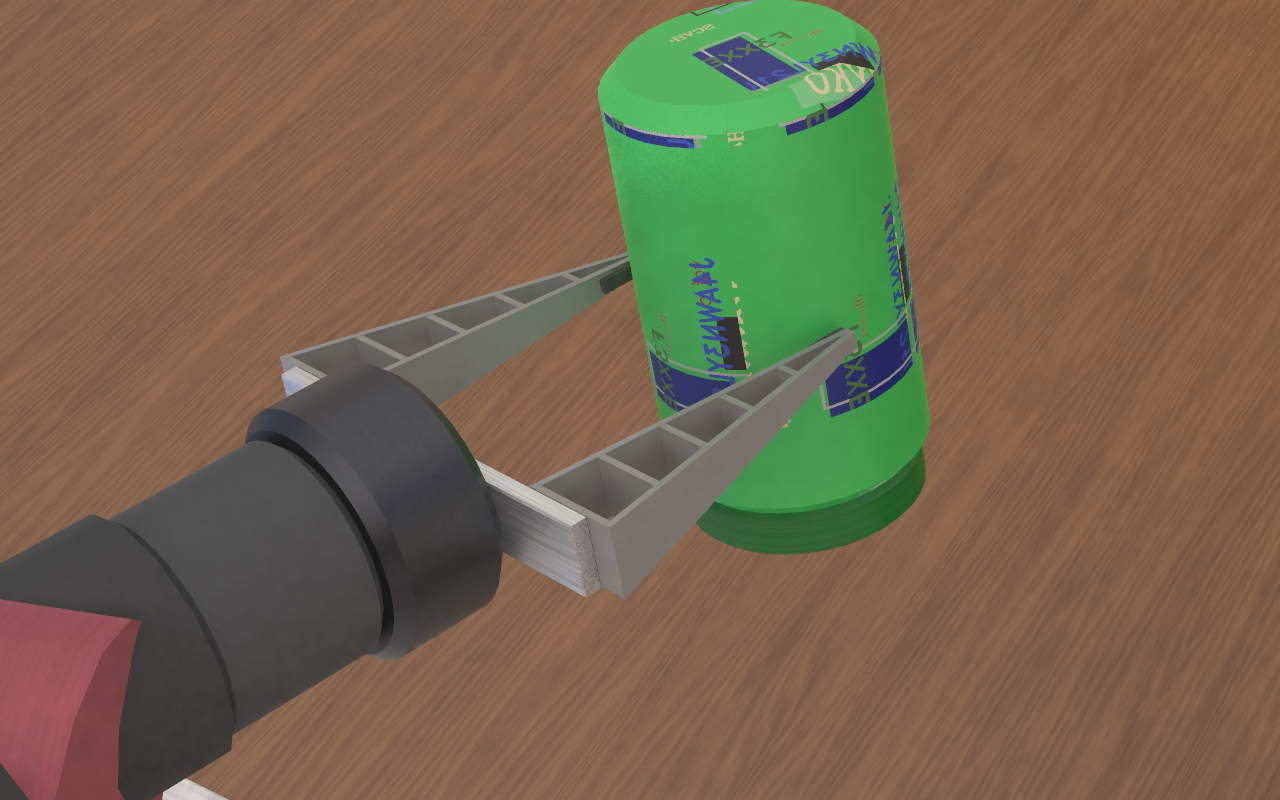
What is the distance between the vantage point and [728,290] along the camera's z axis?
800mm

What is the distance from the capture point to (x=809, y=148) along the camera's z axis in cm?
78.0

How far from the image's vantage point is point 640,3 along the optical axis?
2595mm

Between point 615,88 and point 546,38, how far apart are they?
177.2 centimetres

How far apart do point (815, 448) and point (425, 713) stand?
3.910ft

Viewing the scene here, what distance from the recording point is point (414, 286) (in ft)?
7.57

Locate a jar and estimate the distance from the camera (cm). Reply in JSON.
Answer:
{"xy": [774, 255], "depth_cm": 79.2}

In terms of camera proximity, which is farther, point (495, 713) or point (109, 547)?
point (495, 713)

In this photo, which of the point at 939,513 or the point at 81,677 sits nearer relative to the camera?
the point at 81,677

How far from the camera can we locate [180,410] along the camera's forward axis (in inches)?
86.54

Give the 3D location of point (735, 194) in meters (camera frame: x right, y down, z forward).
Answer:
(0.026, -0.056, 0.783)

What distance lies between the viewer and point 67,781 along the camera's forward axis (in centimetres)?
65.6

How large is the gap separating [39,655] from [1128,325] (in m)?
1.71

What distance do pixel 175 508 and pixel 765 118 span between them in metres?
0.19

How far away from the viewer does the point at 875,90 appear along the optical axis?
2.605 feet

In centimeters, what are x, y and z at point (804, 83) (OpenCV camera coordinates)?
(4.5, -8.6, 77.8)

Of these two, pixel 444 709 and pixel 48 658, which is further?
pixel 444 709

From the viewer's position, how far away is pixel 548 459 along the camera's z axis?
2166mm
